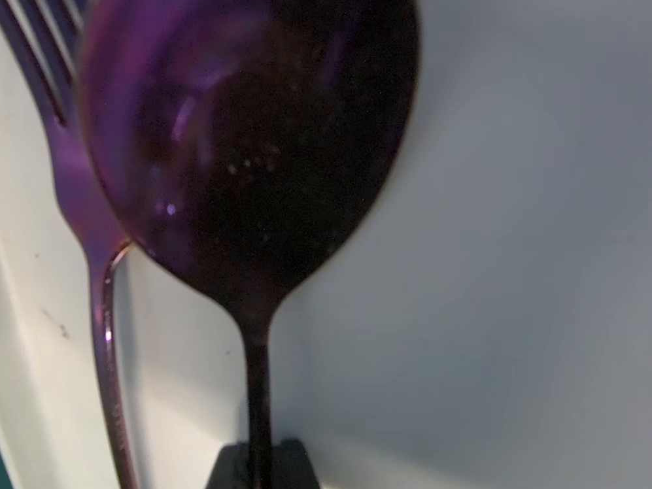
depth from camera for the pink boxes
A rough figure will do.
I can't find the pink boxes in this picture.
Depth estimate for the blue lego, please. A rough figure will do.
No blue lego in view, so I can't say.
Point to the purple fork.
<74, 172>
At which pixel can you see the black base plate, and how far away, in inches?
I can't find the black base plate in this picture.
